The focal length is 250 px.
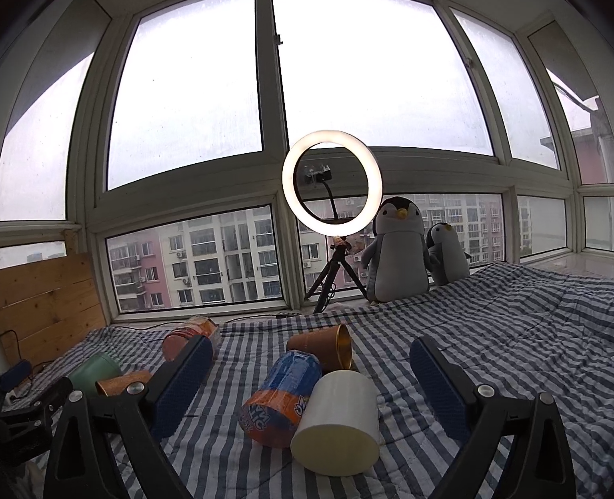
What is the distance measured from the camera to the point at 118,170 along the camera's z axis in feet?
2.12

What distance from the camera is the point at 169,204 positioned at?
0.65m

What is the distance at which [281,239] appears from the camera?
693mm

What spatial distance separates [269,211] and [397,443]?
0.65 meters

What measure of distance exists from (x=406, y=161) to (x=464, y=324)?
50.0 cm

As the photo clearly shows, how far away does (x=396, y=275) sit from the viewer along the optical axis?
2.050 feet

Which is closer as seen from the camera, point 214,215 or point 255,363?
point 255,363

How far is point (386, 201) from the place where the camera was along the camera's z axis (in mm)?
670

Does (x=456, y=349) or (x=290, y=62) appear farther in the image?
(x=290, y=62)

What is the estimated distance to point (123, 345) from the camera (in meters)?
0.46

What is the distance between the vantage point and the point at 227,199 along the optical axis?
66.8cm

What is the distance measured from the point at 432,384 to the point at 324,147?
0.67 metres

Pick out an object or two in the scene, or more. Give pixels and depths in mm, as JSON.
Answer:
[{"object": "blue-orange printed cup", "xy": [285, 395], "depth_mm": 213}, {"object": "white cup", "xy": [341, 421], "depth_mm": 151}, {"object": "brown cup", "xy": [323, 346], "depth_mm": 320}, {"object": "tripod", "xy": [331, 269], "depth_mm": 613}]

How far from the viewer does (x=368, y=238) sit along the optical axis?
0.73 meters

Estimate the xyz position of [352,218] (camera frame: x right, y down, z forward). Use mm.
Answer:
(106, -72, 568)

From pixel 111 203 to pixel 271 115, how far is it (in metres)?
0.60

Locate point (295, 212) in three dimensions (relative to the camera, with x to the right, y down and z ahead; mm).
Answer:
(-30, -95, 636)

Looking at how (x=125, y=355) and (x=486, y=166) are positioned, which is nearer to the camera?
(x=125, y=355)
